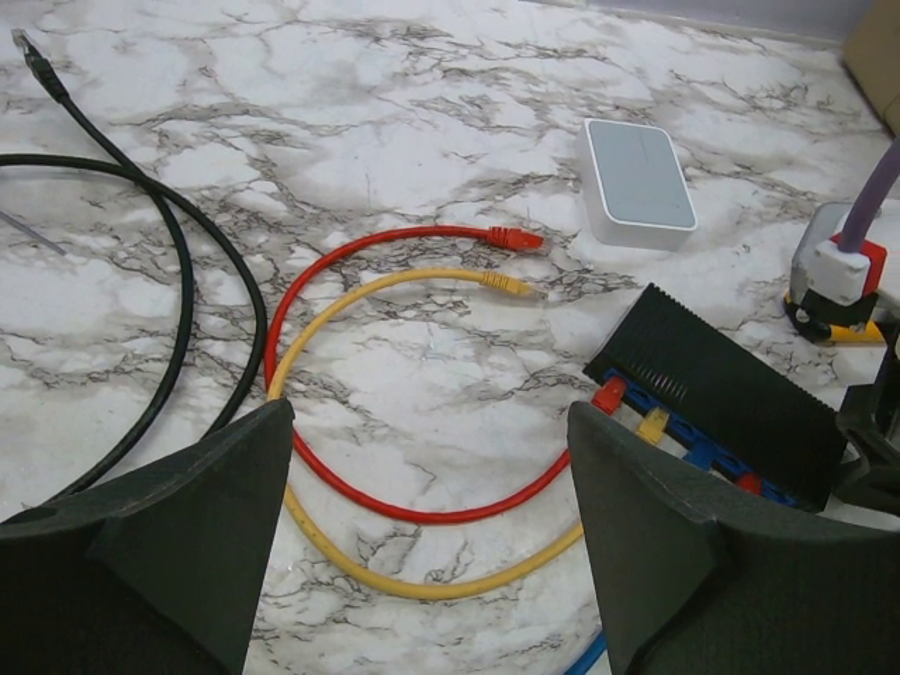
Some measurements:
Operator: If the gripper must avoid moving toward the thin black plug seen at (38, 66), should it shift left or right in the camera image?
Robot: right
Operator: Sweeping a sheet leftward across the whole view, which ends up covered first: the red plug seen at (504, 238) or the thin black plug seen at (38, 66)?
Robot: the red plug
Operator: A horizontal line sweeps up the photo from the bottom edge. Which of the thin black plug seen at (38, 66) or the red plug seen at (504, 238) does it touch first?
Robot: the red plug
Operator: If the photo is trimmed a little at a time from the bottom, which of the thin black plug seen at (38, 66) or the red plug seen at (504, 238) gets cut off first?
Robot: the red plug
